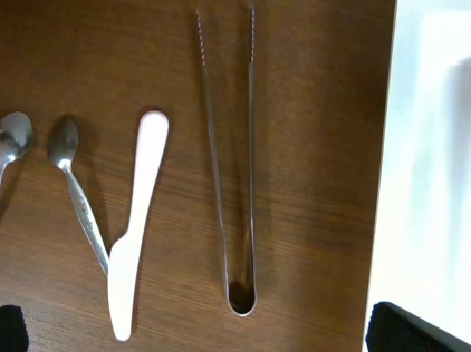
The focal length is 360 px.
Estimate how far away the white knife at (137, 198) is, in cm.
27.7
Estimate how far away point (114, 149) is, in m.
0.281
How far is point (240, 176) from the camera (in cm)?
27.4
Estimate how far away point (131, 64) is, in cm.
28.3
